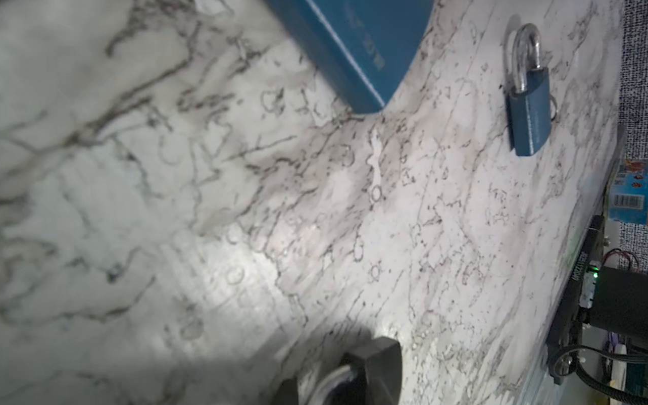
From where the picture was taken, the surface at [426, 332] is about 152 mm away.
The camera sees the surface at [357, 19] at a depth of 81 mm.
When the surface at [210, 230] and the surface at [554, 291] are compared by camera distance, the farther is the surface at [554, 291].
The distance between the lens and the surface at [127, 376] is 69 mm.
